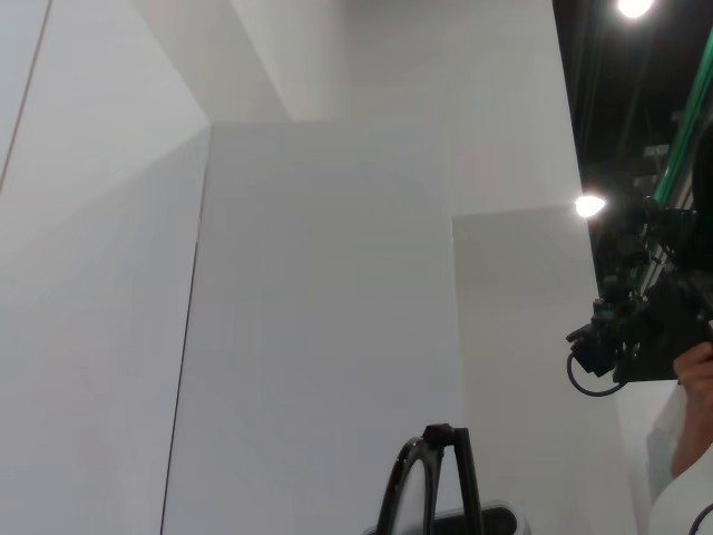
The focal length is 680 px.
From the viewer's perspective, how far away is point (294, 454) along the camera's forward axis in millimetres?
913

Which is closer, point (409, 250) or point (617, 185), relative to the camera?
point (409, 250)

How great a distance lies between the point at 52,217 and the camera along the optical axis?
70.4 centimetres

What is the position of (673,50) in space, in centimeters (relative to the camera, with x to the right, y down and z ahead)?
(184.7, -125.5, 390.3)

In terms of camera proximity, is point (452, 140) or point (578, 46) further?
point (578, 46)

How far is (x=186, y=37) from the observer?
1.16 metres

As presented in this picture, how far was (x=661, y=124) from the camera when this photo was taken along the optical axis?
4.38 metres

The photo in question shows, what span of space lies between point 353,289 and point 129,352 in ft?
1.08

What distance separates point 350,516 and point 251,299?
0.34m

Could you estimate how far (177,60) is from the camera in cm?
111.1

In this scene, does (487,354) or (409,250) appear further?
(487,354)

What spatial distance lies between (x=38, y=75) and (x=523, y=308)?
1438 millimetres

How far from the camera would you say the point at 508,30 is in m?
2.33

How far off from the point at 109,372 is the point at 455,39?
1.93 meters

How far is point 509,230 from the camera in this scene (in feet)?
6.51

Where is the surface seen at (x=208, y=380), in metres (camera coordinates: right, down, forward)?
(-0.199, 0.156, 0.964)

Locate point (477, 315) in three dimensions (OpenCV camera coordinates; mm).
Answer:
(354, 125, 1873)

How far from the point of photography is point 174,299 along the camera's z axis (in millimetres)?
966

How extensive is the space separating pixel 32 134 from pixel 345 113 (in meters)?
1.70

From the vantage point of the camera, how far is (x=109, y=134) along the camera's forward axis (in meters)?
0.82

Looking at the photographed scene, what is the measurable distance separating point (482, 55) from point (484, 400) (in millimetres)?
1205

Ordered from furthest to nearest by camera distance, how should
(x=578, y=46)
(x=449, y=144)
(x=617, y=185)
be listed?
(x=617, y=185), (x=578, y=46), (x=449, y=144)

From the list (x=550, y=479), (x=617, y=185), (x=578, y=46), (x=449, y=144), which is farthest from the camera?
(x=617, y=185)
